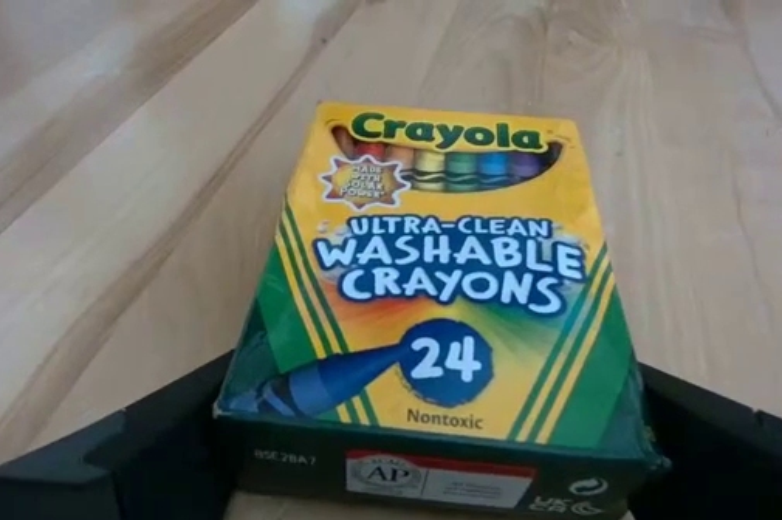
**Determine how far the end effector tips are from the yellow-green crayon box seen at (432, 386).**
approx 34 millimetres

